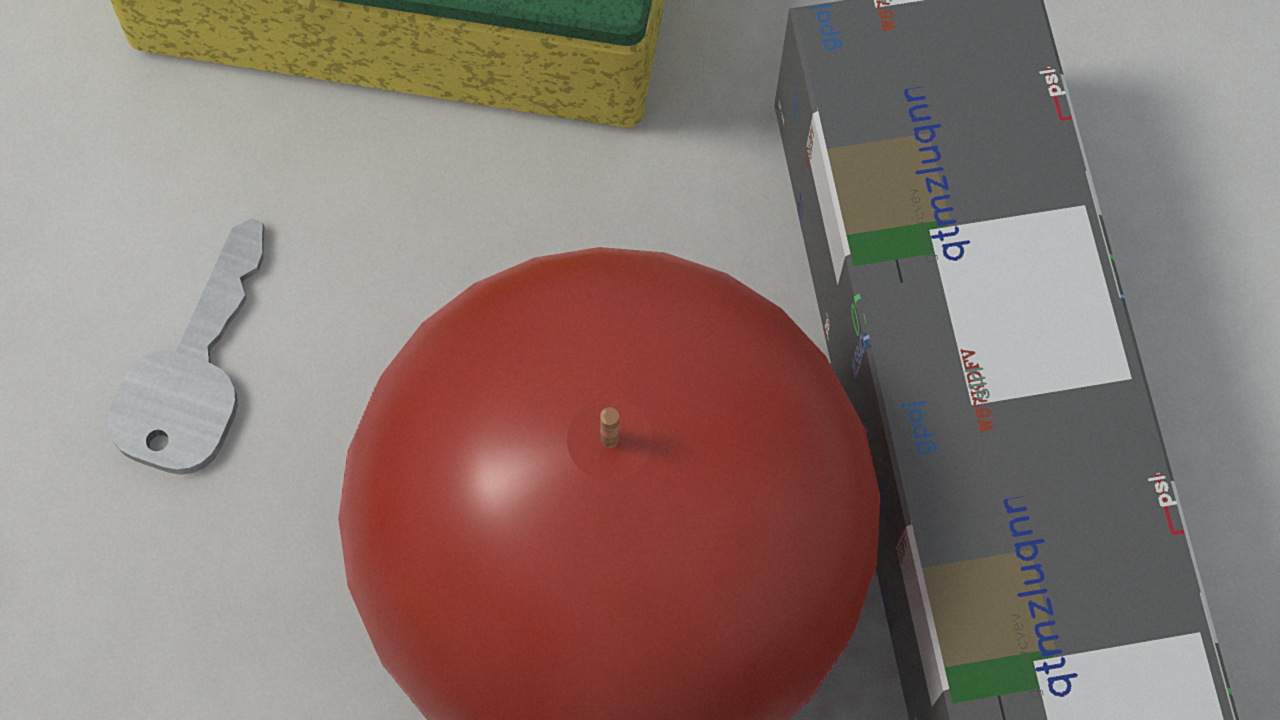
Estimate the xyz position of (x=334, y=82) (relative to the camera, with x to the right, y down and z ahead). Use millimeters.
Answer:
(-57, -52, 407)

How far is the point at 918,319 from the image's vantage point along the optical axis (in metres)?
0.35

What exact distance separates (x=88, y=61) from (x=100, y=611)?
106mm

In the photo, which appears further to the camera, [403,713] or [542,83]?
[542,83]

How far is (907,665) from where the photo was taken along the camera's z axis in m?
0.36

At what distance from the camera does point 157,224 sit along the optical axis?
0.40 metres

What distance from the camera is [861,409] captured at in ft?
1.19

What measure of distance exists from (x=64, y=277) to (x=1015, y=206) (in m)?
0.17

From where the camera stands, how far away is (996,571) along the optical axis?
33.6 centimetres

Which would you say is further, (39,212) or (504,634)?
(39,212)

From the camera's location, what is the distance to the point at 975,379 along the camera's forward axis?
1.139 feet

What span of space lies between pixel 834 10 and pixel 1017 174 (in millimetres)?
42

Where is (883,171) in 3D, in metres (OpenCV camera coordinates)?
(0.040, -0.031, 0.360)

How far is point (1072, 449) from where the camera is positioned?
1.126ft

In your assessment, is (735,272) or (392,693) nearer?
(392,693)

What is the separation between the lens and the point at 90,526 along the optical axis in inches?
14.82

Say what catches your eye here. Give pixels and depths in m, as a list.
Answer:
- key (187, 374): 0.383 m

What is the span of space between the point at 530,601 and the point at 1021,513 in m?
0.09
